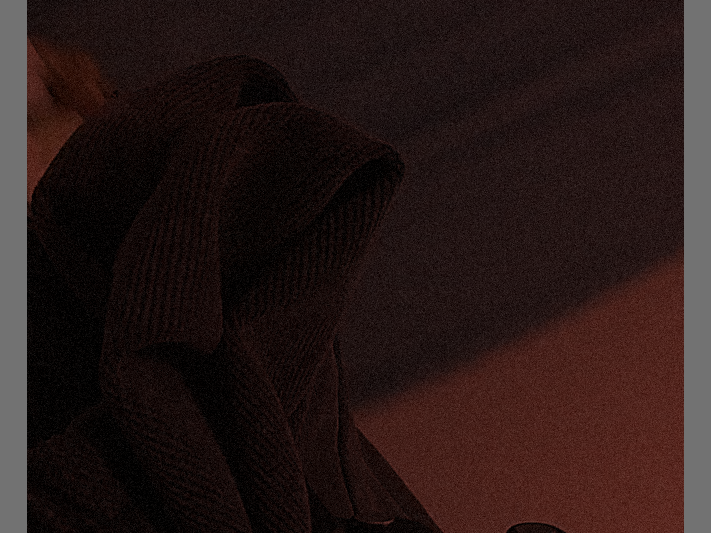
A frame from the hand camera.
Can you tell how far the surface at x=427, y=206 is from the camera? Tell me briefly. Around 1.73m.
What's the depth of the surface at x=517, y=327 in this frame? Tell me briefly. Somewhere near 2.02m.
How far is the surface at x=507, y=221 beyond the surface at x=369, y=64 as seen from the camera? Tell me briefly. 0.32m farther.
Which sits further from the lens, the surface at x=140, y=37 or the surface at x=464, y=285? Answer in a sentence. The surface at x=464, y=285 is the more distant one.
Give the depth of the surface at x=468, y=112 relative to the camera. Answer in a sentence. It's about 1.63m away.
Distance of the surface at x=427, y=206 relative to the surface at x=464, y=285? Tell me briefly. Roughly 0.27m in a straight line.
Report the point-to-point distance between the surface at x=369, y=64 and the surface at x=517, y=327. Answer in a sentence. I get 0.89m.
